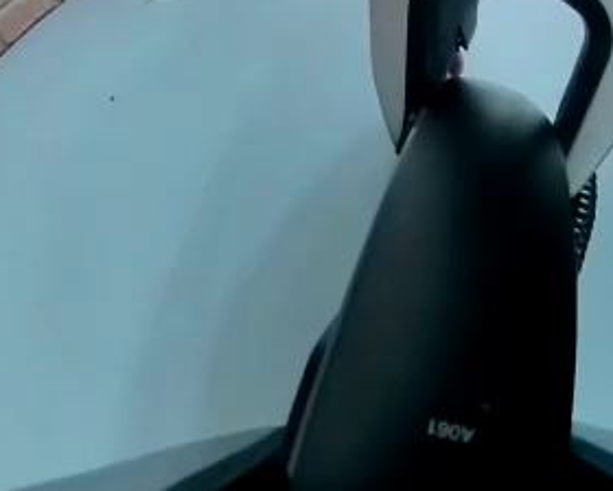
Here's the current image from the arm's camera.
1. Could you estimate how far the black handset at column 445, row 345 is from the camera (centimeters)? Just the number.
8.4
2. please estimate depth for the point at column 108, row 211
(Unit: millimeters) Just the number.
171
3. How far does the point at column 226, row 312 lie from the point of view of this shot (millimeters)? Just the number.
129
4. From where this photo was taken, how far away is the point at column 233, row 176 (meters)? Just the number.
0.165
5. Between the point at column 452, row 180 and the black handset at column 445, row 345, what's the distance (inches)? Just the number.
2.3
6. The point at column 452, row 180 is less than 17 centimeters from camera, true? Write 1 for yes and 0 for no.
1
